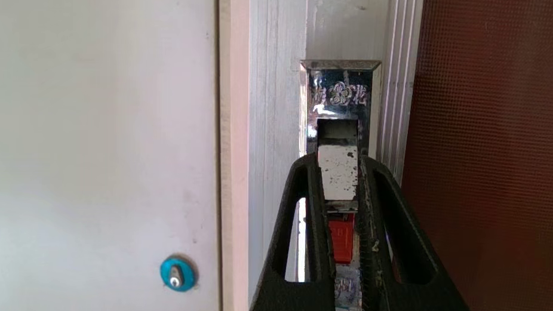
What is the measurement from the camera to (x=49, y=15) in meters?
0.444

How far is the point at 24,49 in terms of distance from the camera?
0.465 metres

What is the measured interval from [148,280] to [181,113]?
226 mm

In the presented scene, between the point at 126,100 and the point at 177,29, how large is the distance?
10.0cm

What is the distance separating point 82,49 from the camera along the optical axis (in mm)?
444

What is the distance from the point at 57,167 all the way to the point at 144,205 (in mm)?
120

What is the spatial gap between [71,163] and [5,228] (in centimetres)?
15.7

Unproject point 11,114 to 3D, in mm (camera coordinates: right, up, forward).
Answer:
(-315, 49, 493)

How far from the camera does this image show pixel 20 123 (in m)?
0.493

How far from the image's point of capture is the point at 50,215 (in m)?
0.518

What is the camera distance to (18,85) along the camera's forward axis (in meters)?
0.479

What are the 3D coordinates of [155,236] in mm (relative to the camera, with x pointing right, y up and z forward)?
(-146, -100, 483)

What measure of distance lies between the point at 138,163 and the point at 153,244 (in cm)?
10.3

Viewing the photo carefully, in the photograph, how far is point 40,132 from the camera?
1.604 ft

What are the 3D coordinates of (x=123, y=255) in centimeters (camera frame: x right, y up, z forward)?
(-19.2, -12.8, 50.3)

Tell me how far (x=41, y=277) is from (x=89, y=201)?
0.506 ft

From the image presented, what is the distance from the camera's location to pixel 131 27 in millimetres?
422

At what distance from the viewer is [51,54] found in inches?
17.97
